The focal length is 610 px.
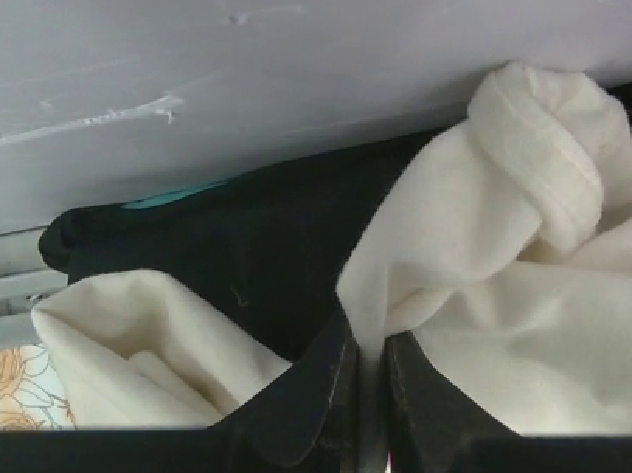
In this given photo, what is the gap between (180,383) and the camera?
18.0 centimetres

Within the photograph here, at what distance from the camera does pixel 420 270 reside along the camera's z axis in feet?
0.493

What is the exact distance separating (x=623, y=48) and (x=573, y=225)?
0.154 ft

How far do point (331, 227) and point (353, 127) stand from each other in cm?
4.2

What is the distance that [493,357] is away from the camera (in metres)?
0.168

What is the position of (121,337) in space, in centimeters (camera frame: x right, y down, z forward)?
(-5.7, 3.0, 18.4)

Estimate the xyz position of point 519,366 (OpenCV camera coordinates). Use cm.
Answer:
(5.8, 3.7, 16.9)

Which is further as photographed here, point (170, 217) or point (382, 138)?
point (170, 217)

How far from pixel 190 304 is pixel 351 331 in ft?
0.227

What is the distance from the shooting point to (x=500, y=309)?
0.166 meters

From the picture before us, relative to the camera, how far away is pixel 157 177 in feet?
0.701

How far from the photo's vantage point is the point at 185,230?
236 millimetres

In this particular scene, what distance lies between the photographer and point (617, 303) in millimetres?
154

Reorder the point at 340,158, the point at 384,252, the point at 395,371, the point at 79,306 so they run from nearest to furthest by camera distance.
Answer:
the point at 395,371, the point at 384,252, the point at 79,306, the point at 340,158

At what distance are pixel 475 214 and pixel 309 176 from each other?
0.244ft

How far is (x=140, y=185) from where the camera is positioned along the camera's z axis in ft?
0.733

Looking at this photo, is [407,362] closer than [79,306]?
Yes

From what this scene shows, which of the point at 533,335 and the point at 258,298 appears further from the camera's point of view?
the point at 258,298

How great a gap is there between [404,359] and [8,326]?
25.9cm

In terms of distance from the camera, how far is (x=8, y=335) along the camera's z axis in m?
0.306

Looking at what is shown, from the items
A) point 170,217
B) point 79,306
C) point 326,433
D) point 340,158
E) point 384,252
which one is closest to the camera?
point 326,433

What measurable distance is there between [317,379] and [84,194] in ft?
0.521

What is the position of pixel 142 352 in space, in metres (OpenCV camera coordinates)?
(-0.051, 0.034, 0.183)
